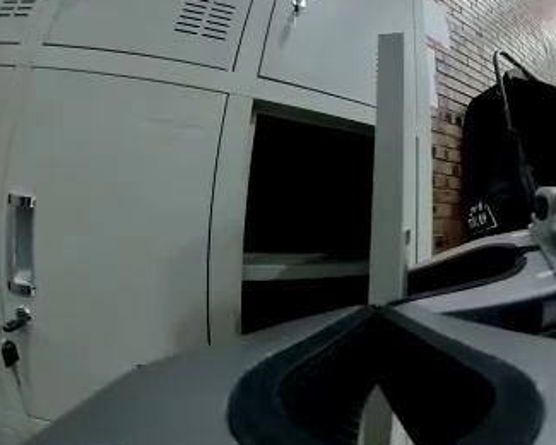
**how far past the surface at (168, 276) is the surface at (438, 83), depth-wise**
about 54 centimetres

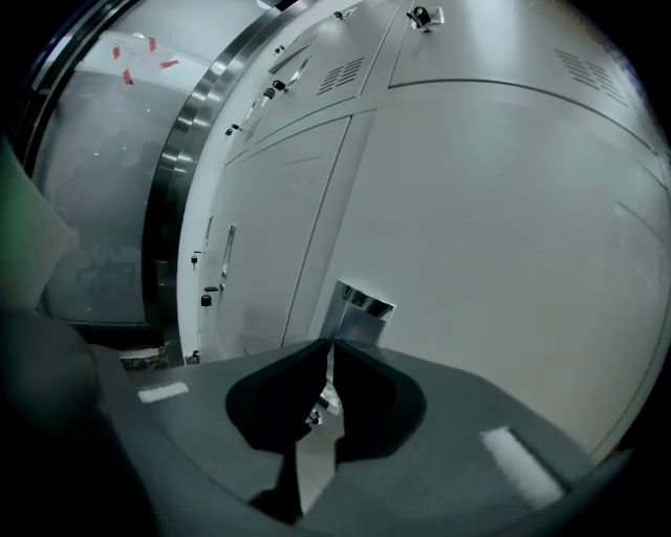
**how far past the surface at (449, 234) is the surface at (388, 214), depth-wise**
about 2 centimetres

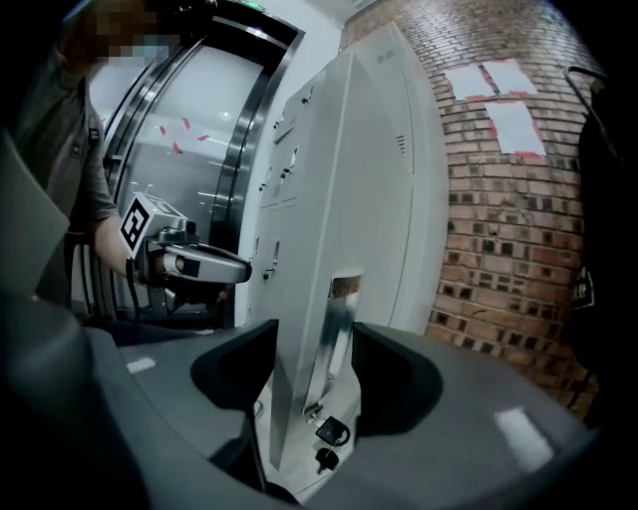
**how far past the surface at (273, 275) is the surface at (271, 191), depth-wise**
about 13 centimetres

